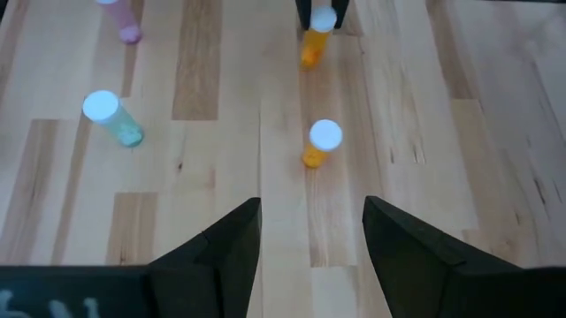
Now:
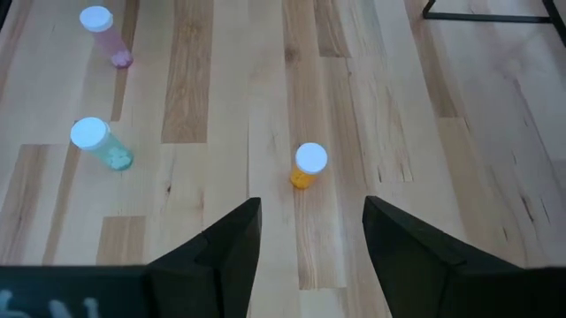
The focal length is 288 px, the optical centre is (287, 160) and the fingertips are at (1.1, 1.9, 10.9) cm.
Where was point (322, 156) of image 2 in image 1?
[336, 133]
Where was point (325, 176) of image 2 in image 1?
[337, 154]
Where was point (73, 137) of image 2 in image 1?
[85, 110]
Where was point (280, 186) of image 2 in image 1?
[292, 165]
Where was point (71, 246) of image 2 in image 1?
[84, 221]
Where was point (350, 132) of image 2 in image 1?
[363, 112]
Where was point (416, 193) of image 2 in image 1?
[428, 176]
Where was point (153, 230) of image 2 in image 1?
[164, 206]
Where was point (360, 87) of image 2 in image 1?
[373, 66]
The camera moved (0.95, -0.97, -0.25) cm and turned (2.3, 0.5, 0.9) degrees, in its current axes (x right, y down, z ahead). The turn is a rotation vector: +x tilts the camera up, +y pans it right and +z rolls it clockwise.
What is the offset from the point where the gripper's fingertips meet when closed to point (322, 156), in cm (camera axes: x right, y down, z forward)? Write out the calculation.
In image 1: (336, 133)
Lens distortion: small
Corrected for the turn = (336, 133) rotated by (-2.3, -0.5, -0.9) degrees = (333, 144)
Disparity in y = 144 - 156 = -12 px
Pixels from centre = 144 - 160 = -16 px
Depth = (focal length × move down - pixels from centre × move ahead) / disparity = (288 × (-0.97) - (-16) × (-0.25)) / (-12) = (-279.36 - 4) / (-12) = -283.36 / (-12) = 23.6 cm
Right of the camera = (x - centre x) × depth / focal length = (322 - 287) × 23.6 / 288 = 2.9 cm
Down from the camera = (y - centre y) × depth / focal length = (156 - 160) × 23.6 / 288 = -0.3 cm
Offset = (right, down, depth) - fingertips = (2.9, -0.3, 23.6) - (1.1, 1.9, 10.9) = (1.8, -2.2, 12.7) cm
Between the fingers? no
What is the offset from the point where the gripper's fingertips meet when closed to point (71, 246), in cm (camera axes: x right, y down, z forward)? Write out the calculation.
In image 1: (84, 221)
Lens distortion: small
Corrected for the turn = (84, 221) rotated by (-2.3, -0.5, -0.9) degrees = (79, 237)
Disparity in y = 237 - 246 = -9 px, too small to triangulate
Estimated depth ≈ 25.0 cm
Right of the camera ≈ -19.1 cm
Down from the camera ≈ 7.6 cm
Offset = (right, down, depth) - fingertips = (-19.1, 7.6, 25.0) - (1.1, 1.9, 10.9) = (-20.2, 5.7, 14.1) cm
Between the fingers? no
